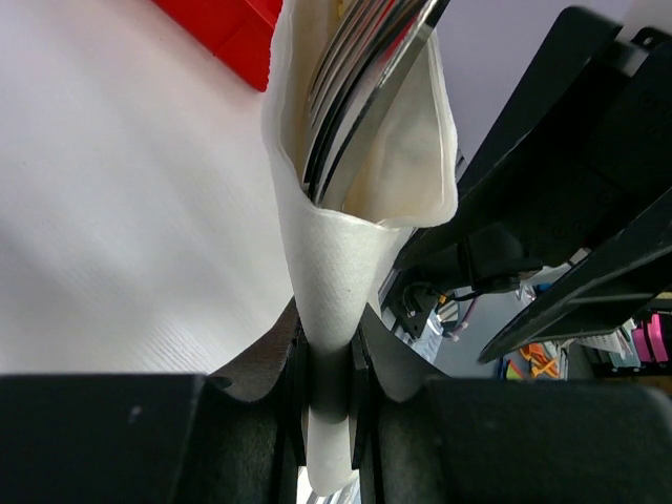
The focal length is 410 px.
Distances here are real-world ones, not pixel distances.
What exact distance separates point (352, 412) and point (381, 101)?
0.072 metres

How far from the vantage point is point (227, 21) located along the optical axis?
0.327 metres

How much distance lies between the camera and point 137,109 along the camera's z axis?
30.0 centimetres

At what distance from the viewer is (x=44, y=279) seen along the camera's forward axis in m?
0.234

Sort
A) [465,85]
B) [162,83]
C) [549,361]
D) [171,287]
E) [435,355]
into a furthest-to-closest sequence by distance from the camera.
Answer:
[549,361] > [465,85] > [435,355] > [162,83] > [171,287]

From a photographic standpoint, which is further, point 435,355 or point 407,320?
point 435,355

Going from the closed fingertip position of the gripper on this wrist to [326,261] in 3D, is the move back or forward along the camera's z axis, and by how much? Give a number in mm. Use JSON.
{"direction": "back", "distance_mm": 59}

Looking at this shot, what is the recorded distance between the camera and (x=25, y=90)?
0.248m

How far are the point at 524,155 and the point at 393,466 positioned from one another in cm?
16.5

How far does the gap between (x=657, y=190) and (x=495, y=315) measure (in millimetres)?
592

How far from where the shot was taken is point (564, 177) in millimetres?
187

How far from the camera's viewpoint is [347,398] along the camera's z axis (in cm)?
11.0

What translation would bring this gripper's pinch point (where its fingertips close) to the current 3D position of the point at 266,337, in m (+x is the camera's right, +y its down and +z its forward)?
(-0.014, 0.002, -0.050)

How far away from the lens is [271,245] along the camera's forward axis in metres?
0.370

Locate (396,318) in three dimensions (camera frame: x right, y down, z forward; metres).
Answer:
(0.070, 0.076, 0.489)

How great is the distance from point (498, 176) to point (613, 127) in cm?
4.8

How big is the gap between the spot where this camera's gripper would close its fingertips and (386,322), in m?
0.335

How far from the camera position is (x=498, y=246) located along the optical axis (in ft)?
1.500

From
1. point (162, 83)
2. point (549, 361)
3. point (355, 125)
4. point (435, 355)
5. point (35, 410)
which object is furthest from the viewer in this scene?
point (549, 361)

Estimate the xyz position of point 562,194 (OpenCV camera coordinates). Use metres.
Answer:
(0.105, -0.028, 0.190)

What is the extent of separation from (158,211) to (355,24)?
0.253 m

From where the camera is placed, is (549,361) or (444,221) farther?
(549,361)

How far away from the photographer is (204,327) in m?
0.303

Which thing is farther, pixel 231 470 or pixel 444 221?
pixel 444 221

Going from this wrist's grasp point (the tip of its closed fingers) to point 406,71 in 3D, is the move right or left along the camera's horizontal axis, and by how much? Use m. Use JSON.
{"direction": "right", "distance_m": 0.017}

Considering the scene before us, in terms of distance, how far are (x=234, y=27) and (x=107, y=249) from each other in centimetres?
20.3

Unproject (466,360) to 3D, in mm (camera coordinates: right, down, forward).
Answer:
(189, 155, 600)
